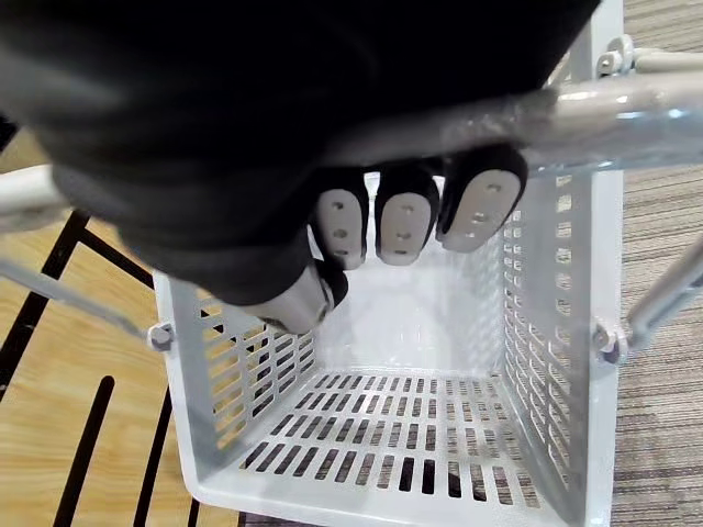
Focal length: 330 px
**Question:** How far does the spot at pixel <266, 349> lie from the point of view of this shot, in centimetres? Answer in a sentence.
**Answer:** Along the camera's viewing axis, the spot at pixel <266, 349> is 31.3 cm out.

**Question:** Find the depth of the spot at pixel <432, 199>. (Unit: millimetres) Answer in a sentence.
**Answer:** The spot at pixel <432, 199> is at a depth of 79 mm.

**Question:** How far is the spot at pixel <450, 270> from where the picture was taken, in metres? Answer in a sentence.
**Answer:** The depth of the spot at pixel <450, 270> is 0.358 m.

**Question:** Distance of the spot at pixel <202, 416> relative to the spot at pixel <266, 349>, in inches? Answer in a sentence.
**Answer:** Taking depth into account, the spot at pixel <266, 349> and the spot at pixel <202, 416> are 3.3 in apart.

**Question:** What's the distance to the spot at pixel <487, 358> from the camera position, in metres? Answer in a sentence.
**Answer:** The spot at pixel <487, 358> appears at a camera distance of 0.353 m.

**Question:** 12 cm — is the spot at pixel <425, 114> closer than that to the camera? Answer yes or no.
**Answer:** yes

